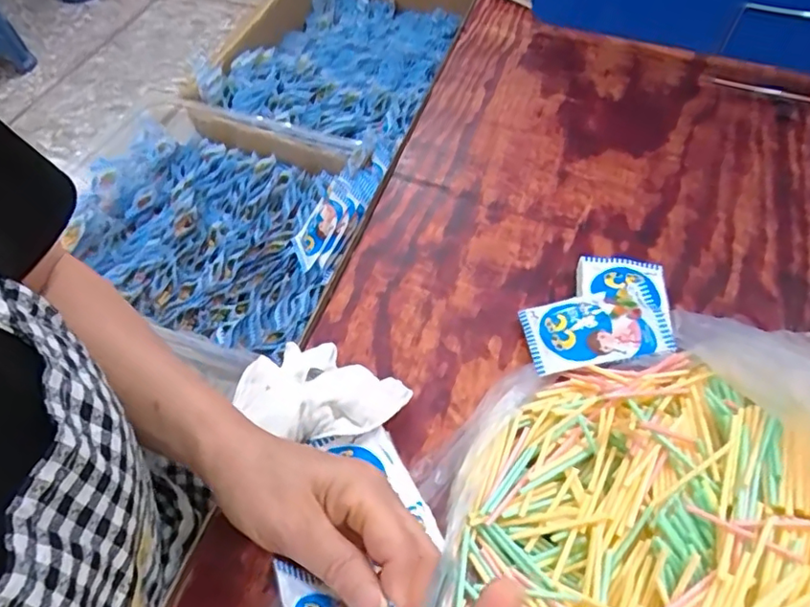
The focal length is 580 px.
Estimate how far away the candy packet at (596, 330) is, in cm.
45.8
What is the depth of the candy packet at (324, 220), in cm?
68.3
